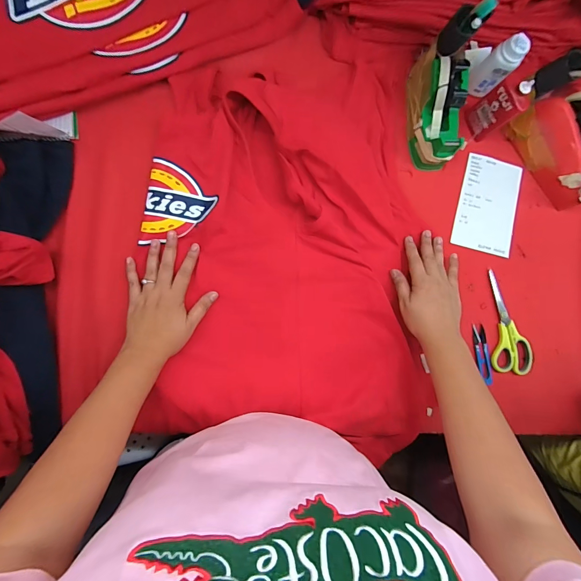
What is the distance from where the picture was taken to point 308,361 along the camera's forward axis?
526 mm

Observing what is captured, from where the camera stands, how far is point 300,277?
0.530 metres

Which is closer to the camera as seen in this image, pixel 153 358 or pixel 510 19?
pixel 153 358

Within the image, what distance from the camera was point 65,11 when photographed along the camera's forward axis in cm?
46.1

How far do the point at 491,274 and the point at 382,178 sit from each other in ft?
0.855

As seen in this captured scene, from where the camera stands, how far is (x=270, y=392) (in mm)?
513

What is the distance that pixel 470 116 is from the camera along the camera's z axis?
22.04 inches

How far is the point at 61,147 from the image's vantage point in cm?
48.7

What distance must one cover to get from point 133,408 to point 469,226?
0.598 m

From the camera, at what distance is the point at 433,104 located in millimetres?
503

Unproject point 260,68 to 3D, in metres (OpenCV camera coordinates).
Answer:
(-0.049, -0.362, 0.526)

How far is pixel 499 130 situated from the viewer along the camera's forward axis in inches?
22.32

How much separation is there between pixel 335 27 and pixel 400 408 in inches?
24.80

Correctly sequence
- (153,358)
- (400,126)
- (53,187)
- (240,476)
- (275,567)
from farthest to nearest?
1. (400,126)
2. (53,187)
3. (153,358)
4. (240,476)
5. (275,567)

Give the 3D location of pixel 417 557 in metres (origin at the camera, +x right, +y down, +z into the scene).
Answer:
(0.084, 0.176, 0.213)

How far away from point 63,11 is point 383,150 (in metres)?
0.516

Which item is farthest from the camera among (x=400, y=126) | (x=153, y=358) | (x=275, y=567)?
(x=400, y=126)

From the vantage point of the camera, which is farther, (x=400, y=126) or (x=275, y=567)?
(x=400, y=126)

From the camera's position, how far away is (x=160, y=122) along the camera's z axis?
0.503m

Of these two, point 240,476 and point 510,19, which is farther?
point 510,19

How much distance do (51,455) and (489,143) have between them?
786 mm

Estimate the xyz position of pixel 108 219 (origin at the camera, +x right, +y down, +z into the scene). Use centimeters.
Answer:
(-28.1, -10.9, 49.8)

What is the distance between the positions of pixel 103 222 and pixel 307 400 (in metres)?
0.424
